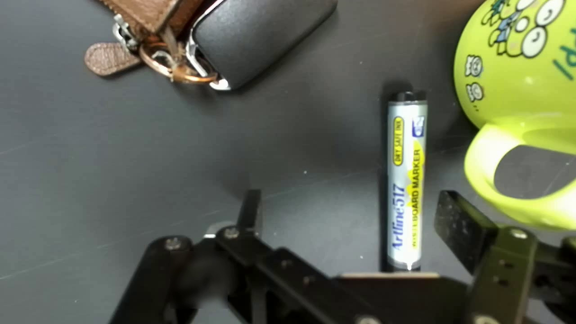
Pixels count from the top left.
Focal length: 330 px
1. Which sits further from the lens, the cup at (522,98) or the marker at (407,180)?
The marker
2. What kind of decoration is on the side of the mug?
Cartoon faces and some lettering
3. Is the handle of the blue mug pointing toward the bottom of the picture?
The mug is actually yellow-green, and its handle does point toward the bottom of the picture.
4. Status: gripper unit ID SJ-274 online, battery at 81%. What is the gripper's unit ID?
The gripper's unit ID is SJ-274.
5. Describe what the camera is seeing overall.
A dark, lightly scratched surface holds a few everyday items, seen from above. A whiteboard marker lies near a brightly coloured mug on the right, and a black fob attached to a brown leather item is at the top left. Black gripper parts reach in along the bottom edge.
